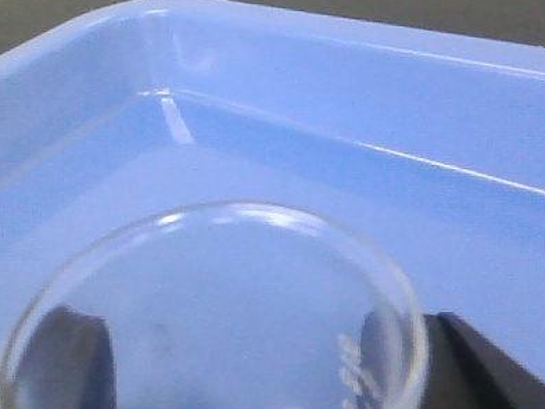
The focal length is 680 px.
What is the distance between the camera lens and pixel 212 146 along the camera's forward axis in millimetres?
222

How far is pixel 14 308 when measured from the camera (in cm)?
17.7

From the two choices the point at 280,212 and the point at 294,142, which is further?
the point at 294,142

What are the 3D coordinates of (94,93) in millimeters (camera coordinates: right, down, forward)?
(-59, -37, 225)

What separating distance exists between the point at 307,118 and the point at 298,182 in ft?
0.085

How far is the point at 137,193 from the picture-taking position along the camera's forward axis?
0.212m

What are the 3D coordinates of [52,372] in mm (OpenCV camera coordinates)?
(-30, 23, 93)

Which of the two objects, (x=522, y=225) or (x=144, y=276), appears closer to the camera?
(x=144, y=276)

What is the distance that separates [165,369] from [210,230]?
0.029 meters

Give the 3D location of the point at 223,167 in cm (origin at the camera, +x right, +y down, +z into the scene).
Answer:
(-1.5, -1.2, 21.4)

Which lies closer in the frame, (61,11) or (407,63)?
(407,63)

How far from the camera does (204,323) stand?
0.399 ft

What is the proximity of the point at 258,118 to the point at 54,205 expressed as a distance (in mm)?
71

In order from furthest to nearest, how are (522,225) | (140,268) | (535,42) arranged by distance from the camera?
(535,42)
(522,225)
(140,268)

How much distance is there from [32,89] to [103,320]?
0.406 feet

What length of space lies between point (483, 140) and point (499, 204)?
20 mm

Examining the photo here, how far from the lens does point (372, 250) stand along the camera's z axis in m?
0.175

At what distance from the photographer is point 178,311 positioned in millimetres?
120

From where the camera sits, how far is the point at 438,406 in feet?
0.283

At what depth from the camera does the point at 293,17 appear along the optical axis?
0.214 m

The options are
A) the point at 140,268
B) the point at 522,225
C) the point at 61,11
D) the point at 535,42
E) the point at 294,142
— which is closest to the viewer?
the point at 140,268

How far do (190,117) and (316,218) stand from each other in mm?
89

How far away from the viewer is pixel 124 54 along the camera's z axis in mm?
228
